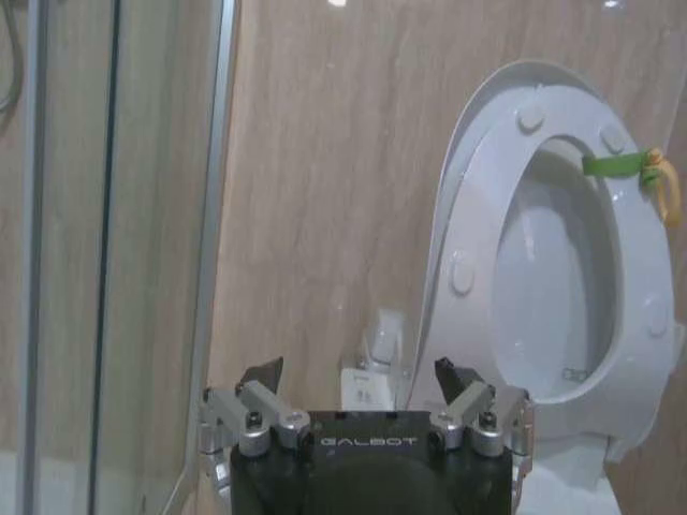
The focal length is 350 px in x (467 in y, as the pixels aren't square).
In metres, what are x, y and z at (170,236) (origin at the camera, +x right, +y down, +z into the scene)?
(-0.337, -0.036, 0.666)

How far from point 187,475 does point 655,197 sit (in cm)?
106.8

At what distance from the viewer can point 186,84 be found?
0.676 m

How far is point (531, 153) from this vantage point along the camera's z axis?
0.523 m

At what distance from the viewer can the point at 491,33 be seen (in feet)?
2.739

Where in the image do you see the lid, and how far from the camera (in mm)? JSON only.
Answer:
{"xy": [542, 279], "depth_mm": 603}

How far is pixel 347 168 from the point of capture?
85.0cm

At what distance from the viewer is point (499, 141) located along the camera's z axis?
1.714 ft

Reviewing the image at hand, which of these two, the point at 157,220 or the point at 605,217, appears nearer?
the point at 605,217

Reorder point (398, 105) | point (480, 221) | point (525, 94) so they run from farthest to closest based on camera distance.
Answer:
point (398, 105) → point (525, 94) → point (480, 221)

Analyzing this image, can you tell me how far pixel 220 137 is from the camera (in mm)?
768

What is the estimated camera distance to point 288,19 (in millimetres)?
807

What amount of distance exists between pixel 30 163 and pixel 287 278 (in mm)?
553

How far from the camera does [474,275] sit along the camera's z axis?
508mm

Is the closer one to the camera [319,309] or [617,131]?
[617,131]

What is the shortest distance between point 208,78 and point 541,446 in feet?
2.779

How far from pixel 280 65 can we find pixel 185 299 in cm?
45.9

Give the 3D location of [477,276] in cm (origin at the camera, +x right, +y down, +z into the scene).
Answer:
(19.2, 1.6, 50.8)
